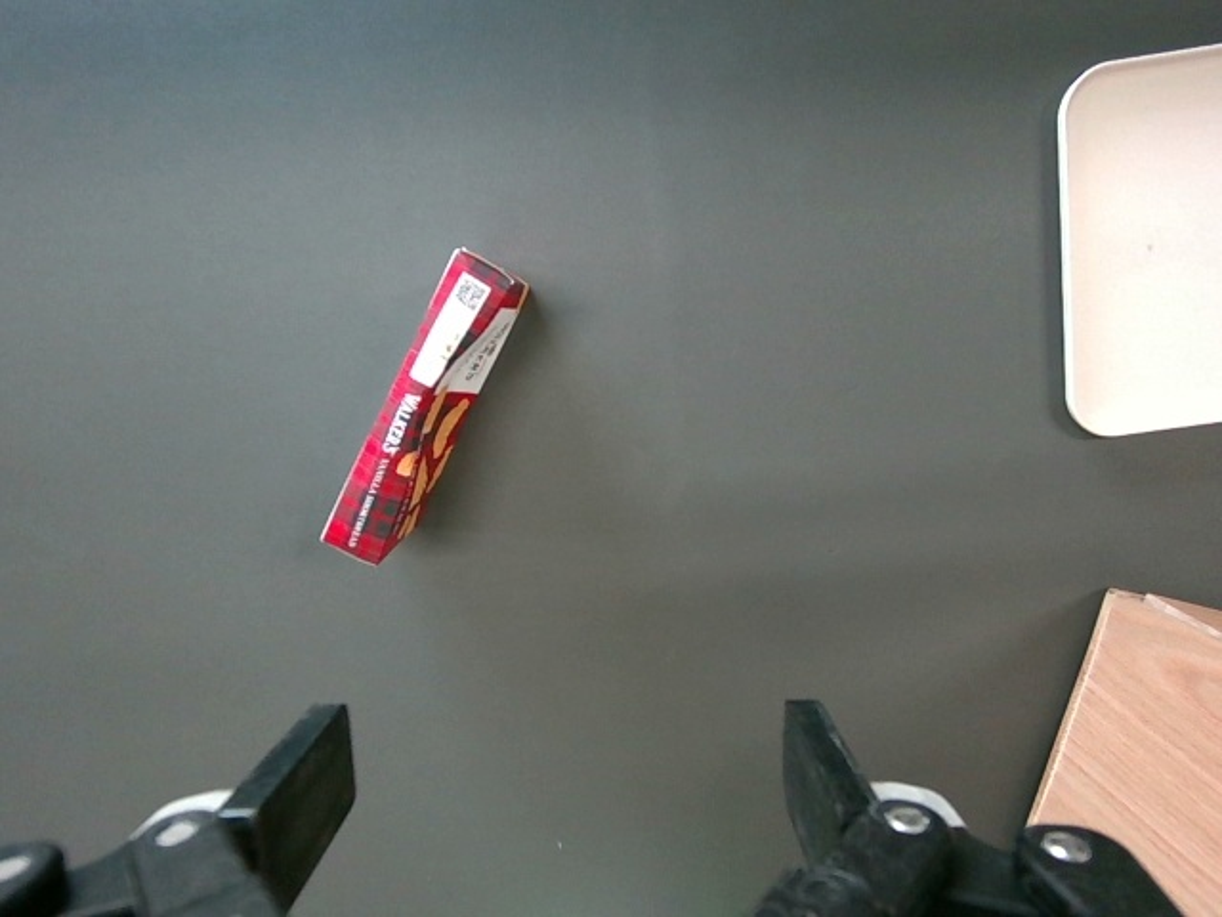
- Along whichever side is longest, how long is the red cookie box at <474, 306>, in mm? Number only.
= 208
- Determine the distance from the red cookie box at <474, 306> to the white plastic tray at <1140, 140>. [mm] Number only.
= 487
